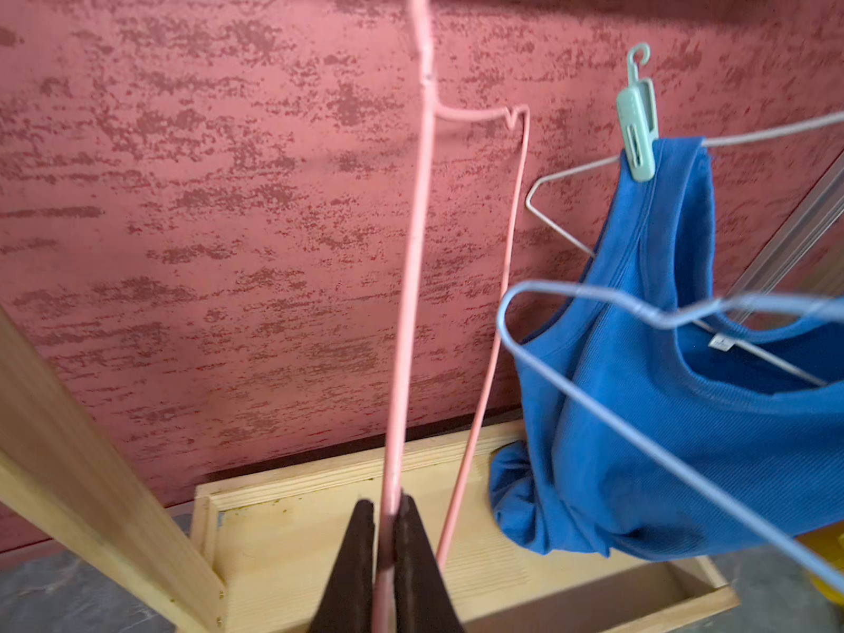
**Operator question: how far should I jog the arm left/right and up/down to center on the clothespin seen at (x=636, y=99)?
A. left by 161 millimetres, up by 100 millimetres
B. left by 161 millimetres, down by 100 millimetres
C. right by 161 millimetres, up by 100 millimetres
D. right by 161 millimetres, down by 100 millimetres**
C.

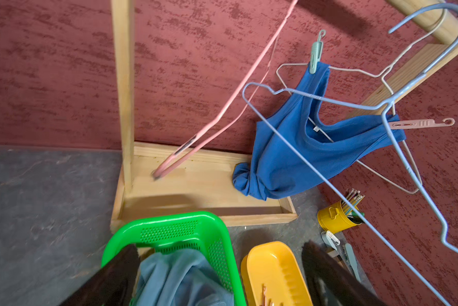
**Operator question: how far should I jog the arm left/right and up/down to center on the clothespin seen at (x=317, y=47)?
A. left by 207 millimetres, down by 109 millimetres
B. right by 207 millimetres, up by 109 millimetres
C. left by 207 millimetres, up by 109 millimetres
D. right by 207 millimetres, down by 109 millimetres**
B.

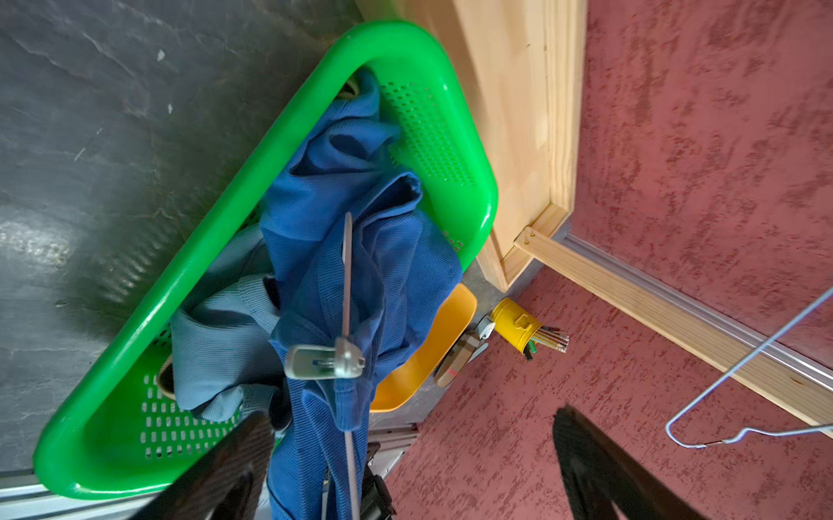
**Operator question: how far should I jog the arm left/right and up/down to center on the basket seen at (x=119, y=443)?
A. left by 216 millimetres, up by 123 millimetres
B. left by 216 millimetres, down by 123 millimetres
C. right by 216 millimetres, down by 123 millimetres
D. right by 216 millimetres, up by 123 millimetres**
B.

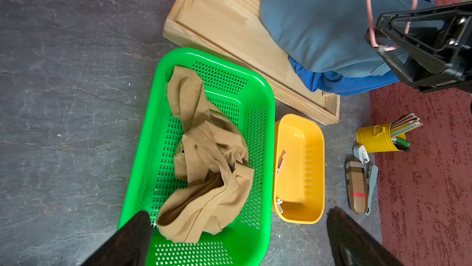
**Operator question: how far should I jog the arm left/right and up/down to center on the green basket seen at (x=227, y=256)?
A. right by 23 millimetres, down by 310 millimetres
B. right by 23 millimetres, up by 310 millimetres
C. left by 23 millimetres, down by 310 millimetres
D. left by 23 millimetres, up by 310 millimetres**
C.

